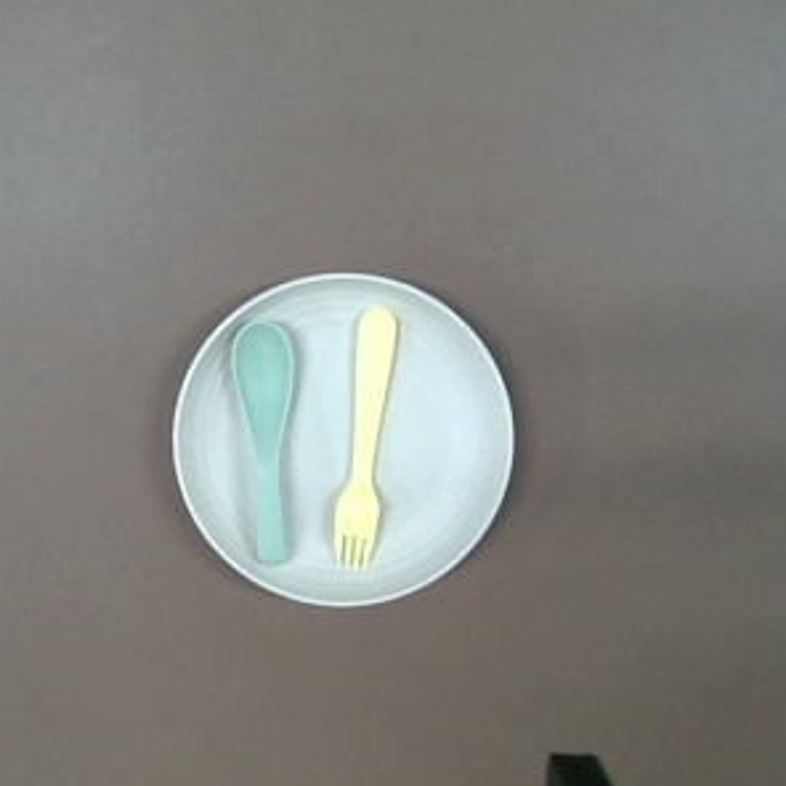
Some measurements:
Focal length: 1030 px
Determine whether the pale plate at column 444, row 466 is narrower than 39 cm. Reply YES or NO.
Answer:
YES.
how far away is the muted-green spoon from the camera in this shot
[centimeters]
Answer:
About 60.8 cm.
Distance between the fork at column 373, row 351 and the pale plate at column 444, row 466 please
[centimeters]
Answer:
About 8.3 cm.
